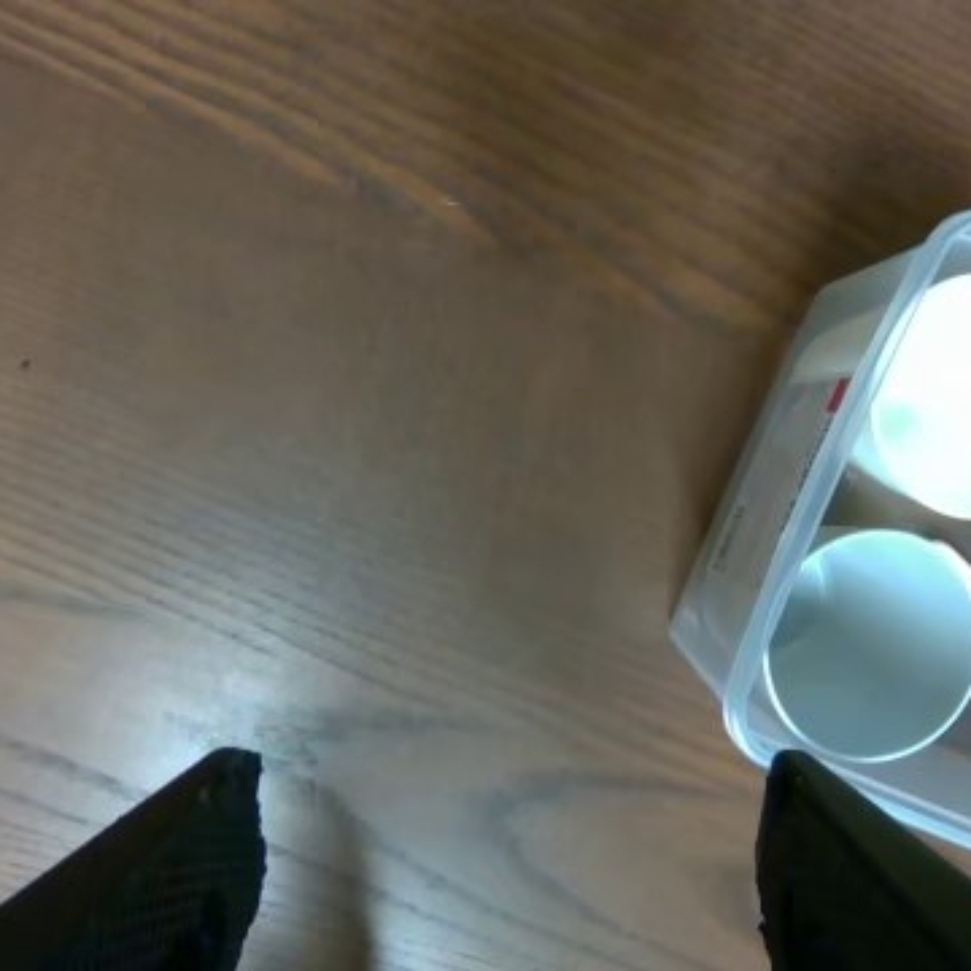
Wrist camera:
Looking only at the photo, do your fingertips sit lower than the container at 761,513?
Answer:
Yes.
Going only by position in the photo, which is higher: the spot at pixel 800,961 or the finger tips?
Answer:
The finger tips.
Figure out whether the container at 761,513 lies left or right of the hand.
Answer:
Right.
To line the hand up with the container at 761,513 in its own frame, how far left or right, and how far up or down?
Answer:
92 millimetres to the right / 69 millimetres down.
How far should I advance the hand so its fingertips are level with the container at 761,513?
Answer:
Roughly 197 millimetres.
